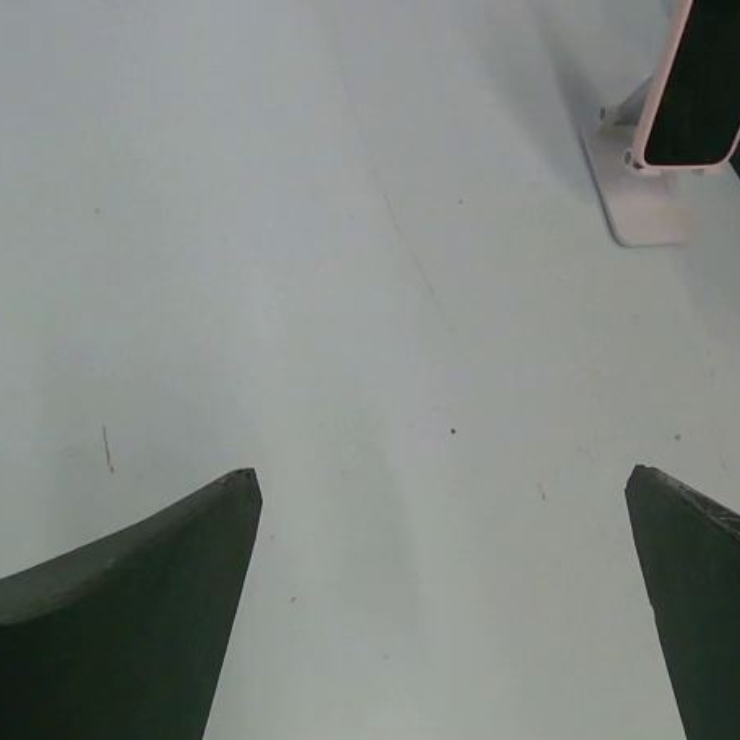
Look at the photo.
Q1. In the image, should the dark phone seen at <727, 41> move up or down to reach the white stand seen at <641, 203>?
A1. down

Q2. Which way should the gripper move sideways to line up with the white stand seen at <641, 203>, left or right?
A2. right

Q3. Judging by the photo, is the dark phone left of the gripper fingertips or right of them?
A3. right

